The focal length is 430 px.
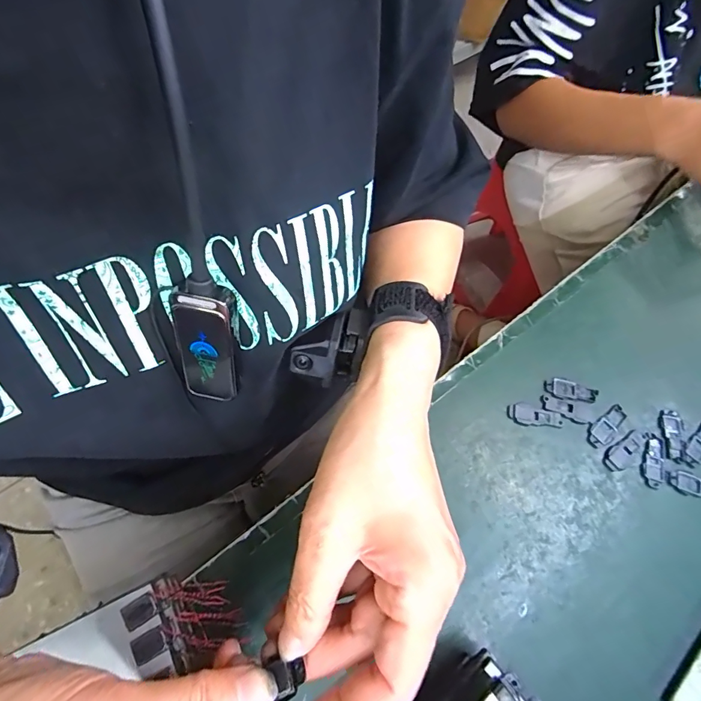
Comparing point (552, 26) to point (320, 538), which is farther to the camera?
point (552, 26)

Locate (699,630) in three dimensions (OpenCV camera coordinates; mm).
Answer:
(226, 181, 278)

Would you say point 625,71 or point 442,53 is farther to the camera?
point 625,71

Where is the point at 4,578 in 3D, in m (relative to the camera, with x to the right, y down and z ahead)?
(-0.149, 0.098, 0.184)

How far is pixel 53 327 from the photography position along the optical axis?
178 millimetres

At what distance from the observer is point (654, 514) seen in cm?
30.5

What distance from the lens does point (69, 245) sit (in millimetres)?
157

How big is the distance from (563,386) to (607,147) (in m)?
0.305

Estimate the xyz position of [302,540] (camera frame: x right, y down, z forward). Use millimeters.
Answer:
(-20, 80, 180)

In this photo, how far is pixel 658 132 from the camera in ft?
1.399

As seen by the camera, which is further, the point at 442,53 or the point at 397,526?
the point at 442,53

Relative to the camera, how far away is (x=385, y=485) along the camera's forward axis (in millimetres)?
178

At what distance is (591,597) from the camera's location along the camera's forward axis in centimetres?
27.9

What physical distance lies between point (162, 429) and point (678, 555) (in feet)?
1.162

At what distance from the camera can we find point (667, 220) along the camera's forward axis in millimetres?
407

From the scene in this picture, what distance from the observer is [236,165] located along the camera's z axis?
0.168m

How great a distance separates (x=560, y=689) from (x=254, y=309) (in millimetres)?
283

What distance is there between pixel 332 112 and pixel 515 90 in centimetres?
49.7

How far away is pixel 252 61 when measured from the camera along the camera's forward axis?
6.22 inches

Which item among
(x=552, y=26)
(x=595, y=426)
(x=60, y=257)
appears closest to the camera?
(x=60, y=257)

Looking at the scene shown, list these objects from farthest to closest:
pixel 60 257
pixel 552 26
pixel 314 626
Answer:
pixel 552 26 → pixel 314 626 → pixel 60 257

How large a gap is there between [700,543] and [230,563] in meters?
0.324

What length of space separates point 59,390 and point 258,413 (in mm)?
114
